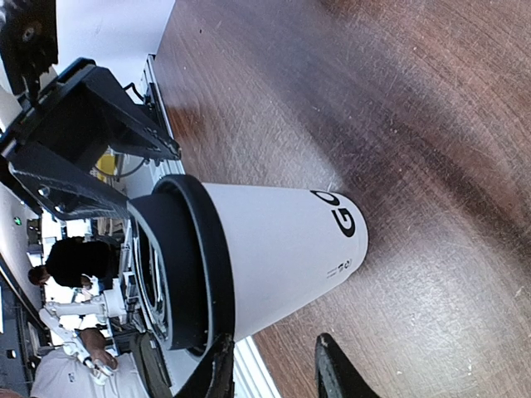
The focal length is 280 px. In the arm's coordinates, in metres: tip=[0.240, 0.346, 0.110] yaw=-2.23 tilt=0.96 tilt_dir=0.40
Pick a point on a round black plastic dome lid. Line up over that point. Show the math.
Round black plastic dome lid: pixel (177, 217)
Spot straight below the gripper: (400, 285)
Gap right in the image: about -0.027 m
Gap up in the image: about 0.048 m
Image right, in the arm's axes = (cos(yaw), sin(yaw)) = (cos(-2.23), sin(-2.23)) = (-0.612, -0.790)
Image up, in the arm's axes = (-sin(yaw), cos(yaw)) = (0.790, -0.612)
Move = gap right * image right + gap up * image up = -0.027 * (-0.612, -0.790) + 0.048 * (0.790, -0.612) = (0.054, -0.008) m
Target = tip + move = (0.240, 0.346) + (0.054, -0.008) = (0.294, 0.338) m
Length of the move = sqrt(0.054^2 + (-0.008)^2) = 0.055 m
Already lined up (within 0.02 m)? 0.055 >= 0.02, so no
